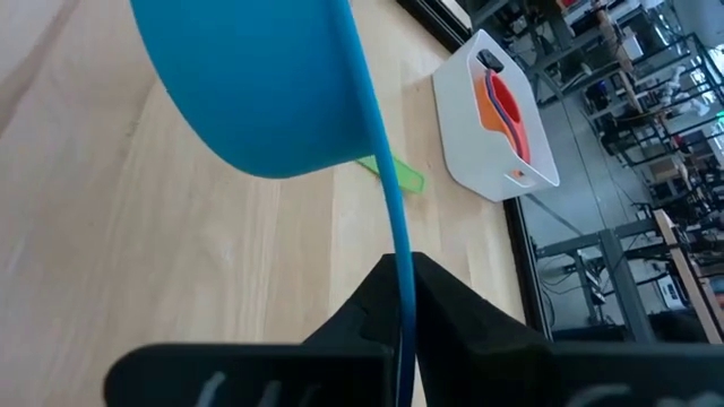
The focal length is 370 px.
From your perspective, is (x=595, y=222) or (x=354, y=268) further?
(x=595, y=222)

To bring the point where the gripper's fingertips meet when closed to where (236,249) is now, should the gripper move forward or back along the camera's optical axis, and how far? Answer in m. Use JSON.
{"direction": "forward", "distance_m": 0.106}

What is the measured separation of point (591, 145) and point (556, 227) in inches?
91.78

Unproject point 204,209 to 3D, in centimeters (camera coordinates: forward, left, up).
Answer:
(20.9, 9.1, -0.2)

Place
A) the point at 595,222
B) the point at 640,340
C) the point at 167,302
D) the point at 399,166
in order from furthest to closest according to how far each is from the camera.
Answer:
the point at 595,222, the point at 640,340, the point at 399,166, the point at 167,302

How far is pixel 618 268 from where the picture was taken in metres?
2.208

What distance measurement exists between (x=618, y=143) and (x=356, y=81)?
579.6 cm

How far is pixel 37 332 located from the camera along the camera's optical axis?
0.145 meters

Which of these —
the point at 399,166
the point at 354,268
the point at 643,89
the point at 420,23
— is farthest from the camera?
the point at 643,89

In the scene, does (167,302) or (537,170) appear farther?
(537,170)

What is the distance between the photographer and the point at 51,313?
14.9 centimetres

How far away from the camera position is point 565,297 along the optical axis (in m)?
2.659

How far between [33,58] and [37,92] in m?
0.019

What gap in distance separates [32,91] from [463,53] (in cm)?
41.9

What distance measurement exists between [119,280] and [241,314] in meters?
0.063

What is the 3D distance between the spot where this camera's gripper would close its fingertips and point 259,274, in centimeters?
13.4

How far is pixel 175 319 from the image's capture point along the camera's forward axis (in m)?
0.180

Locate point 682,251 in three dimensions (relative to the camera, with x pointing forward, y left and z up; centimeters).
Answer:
(204.0, -179.0, -25.7)

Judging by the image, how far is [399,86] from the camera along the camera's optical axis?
0.420m

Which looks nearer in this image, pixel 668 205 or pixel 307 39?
pixel 307 39

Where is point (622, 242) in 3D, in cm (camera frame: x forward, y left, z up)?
(240.0, -170.9, -24.3)

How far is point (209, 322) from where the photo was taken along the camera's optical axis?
19.0cm

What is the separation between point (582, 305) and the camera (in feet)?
8.619

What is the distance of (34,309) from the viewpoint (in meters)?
0.147

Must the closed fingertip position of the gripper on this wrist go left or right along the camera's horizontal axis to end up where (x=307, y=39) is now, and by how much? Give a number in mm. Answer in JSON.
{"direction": "left", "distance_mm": 22}

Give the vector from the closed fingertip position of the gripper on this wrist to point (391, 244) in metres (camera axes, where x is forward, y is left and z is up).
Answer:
(0.205, -0.014, -0.015)
